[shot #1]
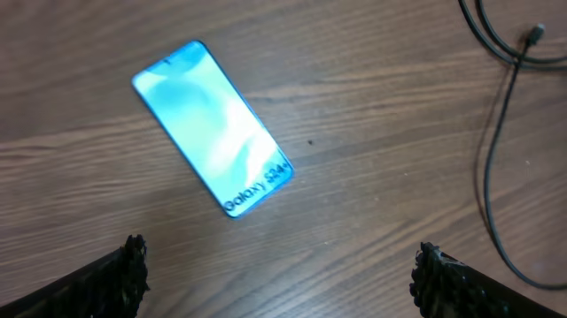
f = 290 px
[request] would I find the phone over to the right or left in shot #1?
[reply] left
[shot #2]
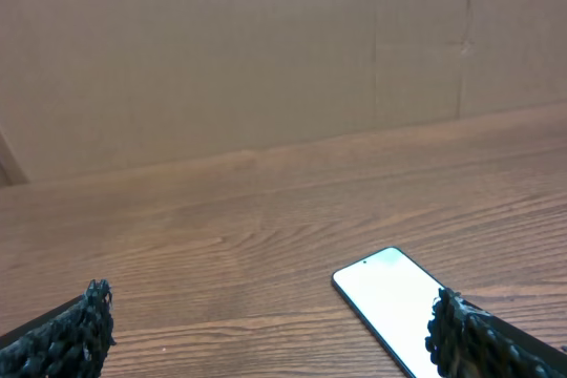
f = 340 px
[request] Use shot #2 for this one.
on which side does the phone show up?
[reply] right
